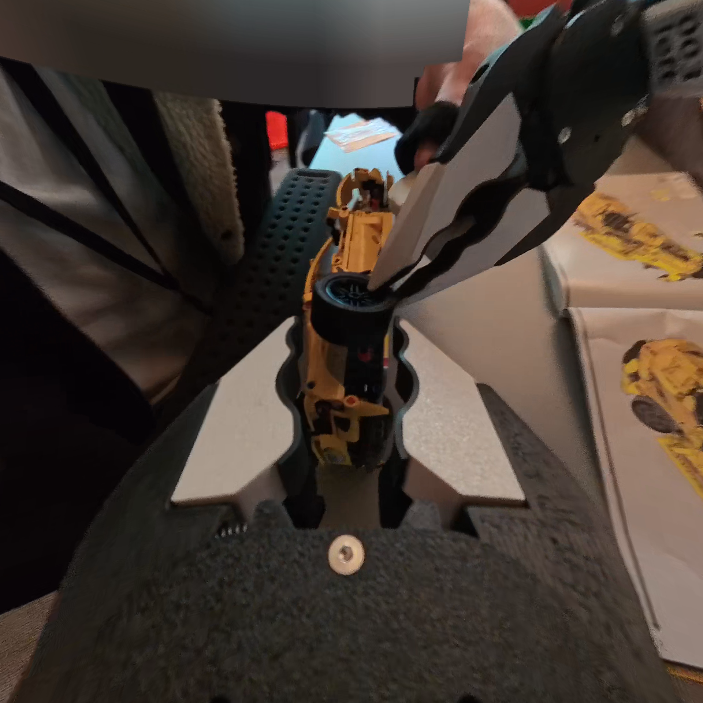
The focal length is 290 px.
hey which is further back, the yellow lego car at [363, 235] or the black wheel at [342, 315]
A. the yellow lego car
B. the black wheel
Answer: A
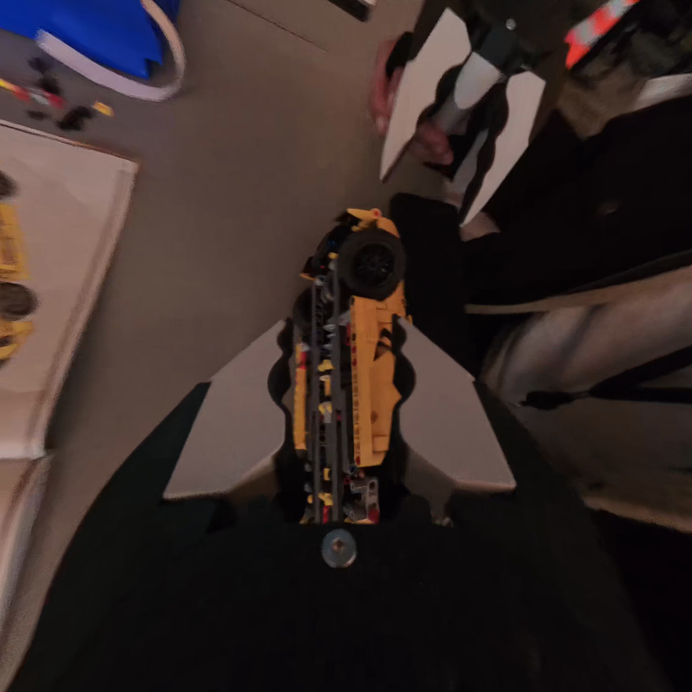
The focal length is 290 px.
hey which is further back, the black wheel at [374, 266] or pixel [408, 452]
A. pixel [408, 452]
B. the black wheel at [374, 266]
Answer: B
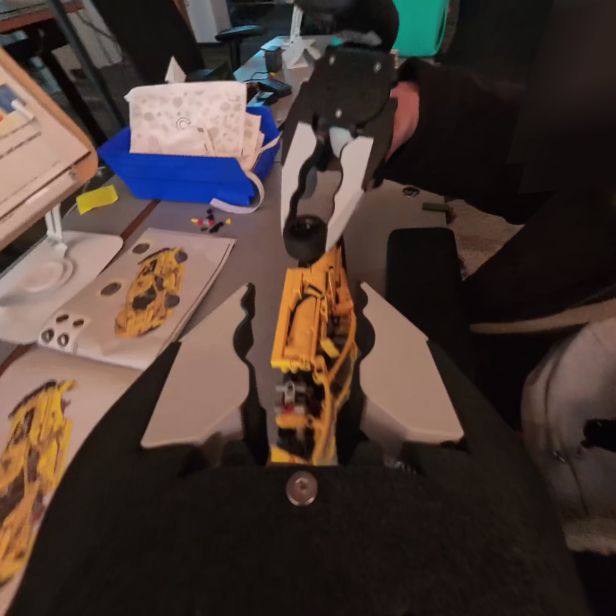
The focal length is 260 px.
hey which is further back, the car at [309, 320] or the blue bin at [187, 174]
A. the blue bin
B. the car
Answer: A
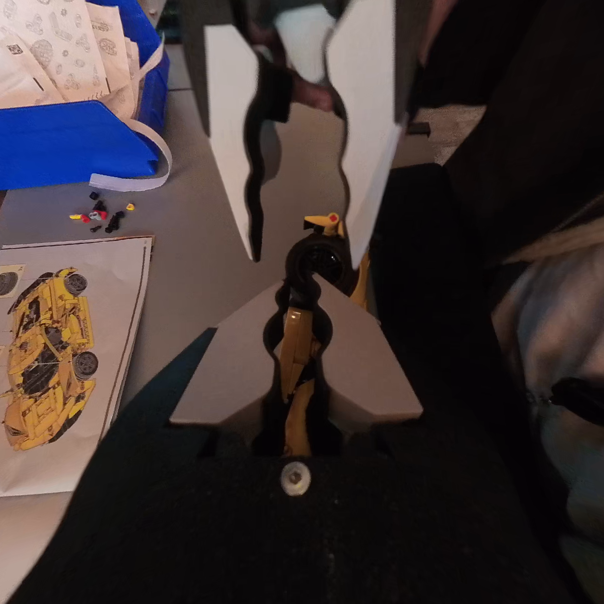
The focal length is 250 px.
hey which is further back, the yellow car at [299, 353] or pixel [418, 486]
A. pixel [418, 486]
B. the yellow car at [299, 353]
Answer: B
